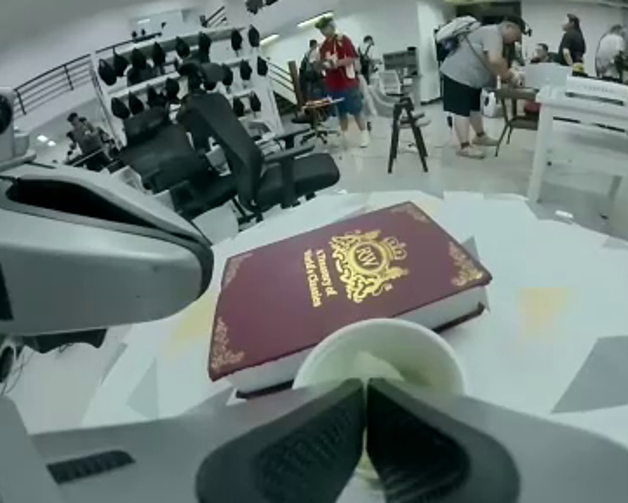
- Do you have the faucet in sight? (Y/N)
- N
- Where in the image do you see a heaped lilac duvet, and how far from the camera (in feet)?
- There isn't a heaped lilac duvet in this view.
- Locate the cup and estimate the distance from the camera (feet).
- (380,345), 0.4ft
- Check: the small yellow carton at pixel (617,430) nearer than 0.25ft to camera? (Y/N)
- No small yellow carton in view, so I can't say.
